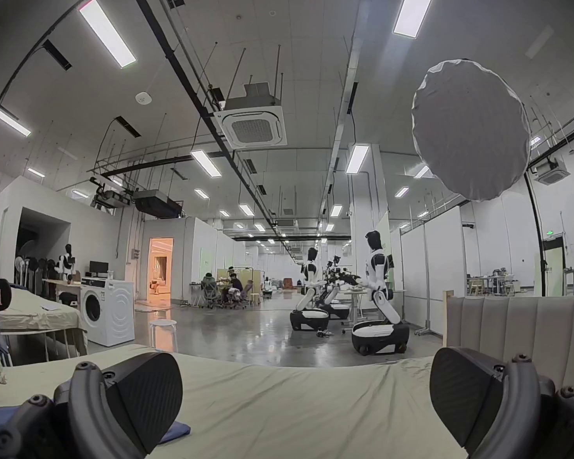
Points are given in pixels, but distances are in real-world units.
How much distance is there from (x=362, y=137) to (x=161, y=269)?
337.26 inches

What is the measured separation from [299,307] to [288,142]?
209.90 inches

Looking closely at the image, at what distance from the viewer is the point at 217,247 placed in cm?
888.4

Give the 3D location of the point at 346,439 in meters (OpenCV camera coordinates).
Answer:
(0.150, 0.567, 0.404)

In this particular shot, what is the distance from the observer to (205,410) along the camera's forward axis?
1.791 ft

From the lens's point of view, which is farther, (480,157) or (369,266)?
(369,266)

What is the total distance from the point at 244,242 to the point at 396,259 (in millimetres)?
6435

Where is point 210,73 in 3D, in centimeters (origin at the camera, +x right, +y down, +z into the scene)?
(-181.2, -362.4, 418.5)

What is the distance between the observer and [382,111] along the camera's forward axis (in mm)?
5214

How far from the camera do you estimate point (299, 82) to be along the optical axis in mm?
4596

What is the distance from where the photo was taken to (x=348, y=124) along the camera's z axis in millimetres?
5938

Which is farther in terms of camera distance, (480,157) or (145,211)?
(145,211)

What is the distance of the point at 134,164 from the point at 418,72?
943.8 centimetres

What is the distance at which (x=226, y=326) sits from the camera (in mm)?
4340

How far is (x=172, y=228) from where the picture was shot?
764.1 centimetres

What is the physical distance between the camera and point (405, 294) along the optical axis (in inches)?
152.94

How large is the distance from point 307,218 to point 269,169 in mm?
2703

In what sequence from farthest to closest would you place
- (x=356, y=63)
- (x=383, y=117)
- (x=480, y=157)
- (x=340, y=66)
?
1. (x=383, y=117)
2. (x=340, y=66)
3. (x=356, y=63)
4. (x=480, y=157)

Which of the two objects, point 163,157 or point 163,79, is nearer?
point 163,79

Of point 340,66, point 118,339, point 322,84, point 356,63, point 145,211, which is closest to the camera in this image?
point 118,339

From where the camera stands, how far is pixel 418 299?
3309 mm

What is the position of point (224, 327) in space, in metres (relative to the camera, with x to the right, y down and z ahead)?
(-1.330, 1.995, 4.193)

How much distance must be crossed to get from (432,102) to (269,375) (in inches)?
69.21
